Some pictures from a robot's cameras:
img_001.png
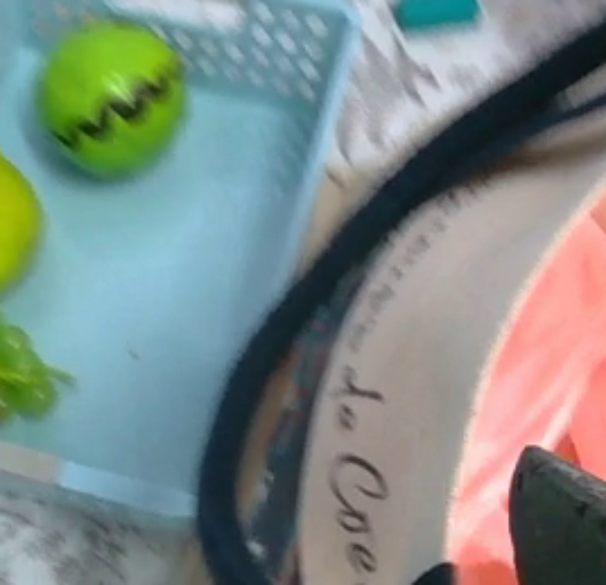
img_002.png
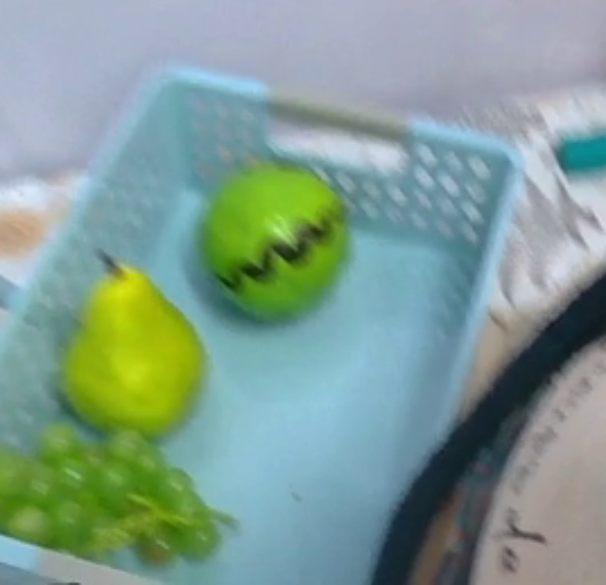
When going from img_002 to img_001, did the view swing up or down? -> down
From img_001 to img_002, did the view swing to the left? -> yes
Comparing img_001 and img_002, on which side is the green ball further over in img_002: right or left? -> right
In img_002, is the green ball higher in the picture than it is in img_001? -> no
